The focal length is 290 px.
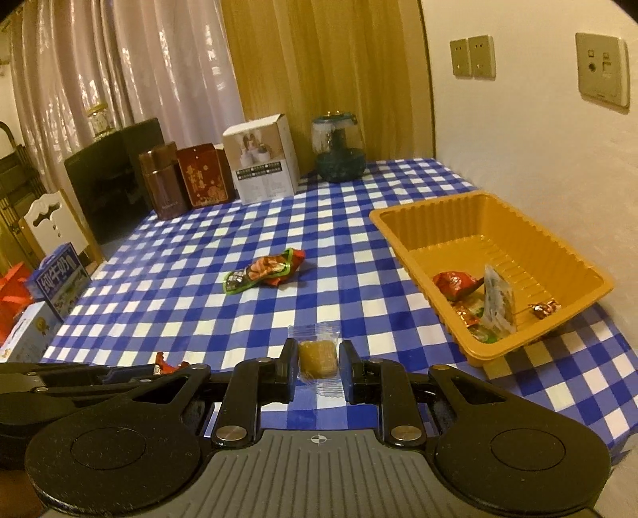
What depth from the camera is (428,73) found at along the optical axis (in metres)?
0.621

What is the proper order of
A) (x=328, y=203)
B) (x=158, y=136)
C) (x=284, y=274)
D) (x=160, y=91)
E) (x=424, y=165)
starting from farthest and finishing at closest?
(x=160, y=91) → (x=158, y=136) → (x=424, y=165) → (x=328, y=203) → (x=284, y=274)

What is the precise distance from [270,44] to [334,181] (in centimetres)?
40.2

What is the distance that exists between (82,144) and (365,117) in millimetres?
1769

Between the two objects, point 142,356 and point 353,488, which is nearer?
point 353,488

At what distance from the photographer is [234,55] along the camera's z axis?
580 mm

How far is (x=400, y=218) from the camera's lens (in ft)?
1.321

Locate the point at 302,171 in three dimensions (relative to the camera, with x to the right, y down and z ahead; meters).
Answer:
(-0.041, -0.284, 0.779)

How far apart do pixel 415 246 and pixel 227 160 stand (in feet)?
1.693

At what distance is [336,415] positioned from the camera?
0.243 meters

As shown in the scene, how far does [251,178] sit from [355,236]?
314 millimetres

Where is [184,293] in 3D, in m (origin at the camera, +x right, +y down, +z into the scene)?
(-0.208, 0.028, 0.436)

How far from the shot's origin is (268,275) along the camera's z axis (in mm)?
397

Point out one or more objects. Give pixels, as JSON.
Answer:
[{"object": "orange plastic tray", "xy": [403, 233]}, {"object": "clear-wrapped brown cake", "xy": [318, 355]}]

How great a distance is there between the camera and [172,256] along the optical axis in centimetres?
54.3

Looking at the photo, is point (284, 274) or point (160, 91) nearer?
point (284, 274)

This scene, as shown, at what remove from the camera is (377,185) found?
0.649 meters

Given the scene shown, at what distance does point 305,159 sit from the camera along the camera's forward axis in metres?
0.763
